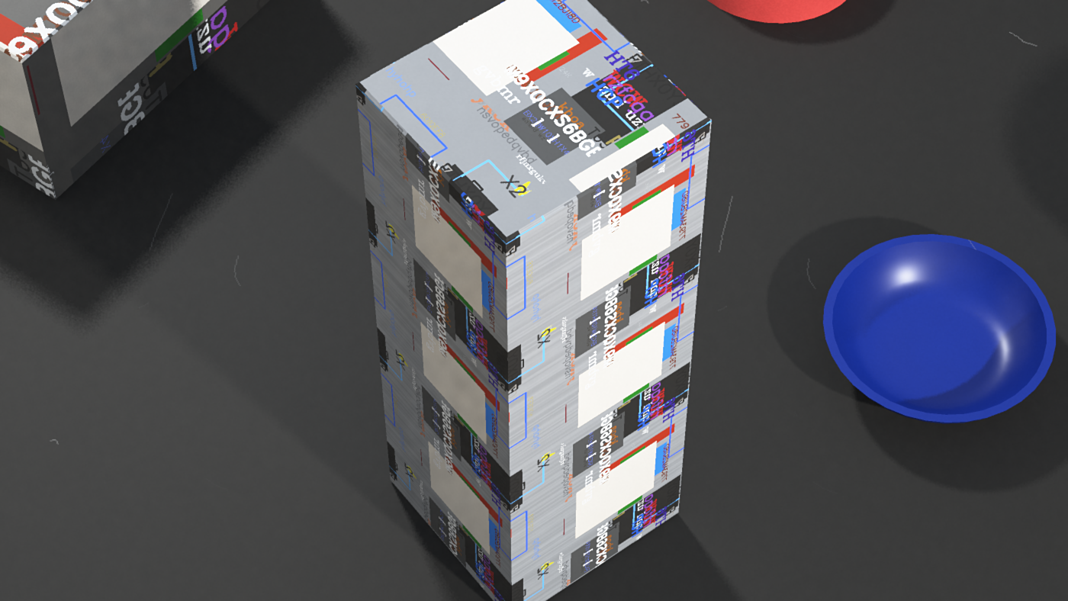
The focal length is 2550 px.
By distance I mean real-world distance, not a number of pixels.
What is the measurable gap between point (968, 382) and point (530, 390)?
0.205 m

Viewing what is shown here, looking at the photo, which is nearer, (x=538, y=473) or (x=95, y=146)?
(x=538, y=473)

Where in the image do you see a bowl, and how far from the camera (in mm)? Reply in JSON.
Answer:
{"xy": [939, 328], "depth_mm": 856}

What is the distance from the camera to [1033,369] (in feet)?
2.733

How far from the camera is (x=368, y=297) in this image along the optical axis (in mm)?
869

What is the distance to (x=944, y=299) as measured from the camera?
0.863 metres

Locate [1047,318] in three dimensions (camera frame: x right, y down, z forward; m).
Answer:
(0.169, 0.006, 0.841)

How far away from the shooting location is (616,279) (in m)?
0.686

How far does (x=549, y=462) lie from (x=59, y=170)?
0.245 metres

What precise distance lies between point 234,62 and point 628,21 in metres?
0.146

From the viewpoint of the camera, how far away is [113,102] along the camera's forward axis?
2.932ft

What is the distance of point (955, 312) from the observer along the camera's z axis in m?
0.860

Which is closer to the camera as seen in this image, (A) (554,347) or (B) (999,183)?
(A) (554,347)

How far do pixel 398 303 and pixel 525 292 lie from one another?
0.078 metres

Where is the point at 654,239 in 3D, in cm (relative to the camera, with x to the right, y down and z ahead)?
(3.2, -1.6, 68.4)

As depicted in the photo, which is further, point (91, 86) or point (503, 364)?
point (91, 86)

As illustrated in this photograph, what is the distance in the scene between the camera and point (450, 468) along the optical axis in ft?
2.516

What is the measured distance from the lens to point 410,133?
2.155 ft
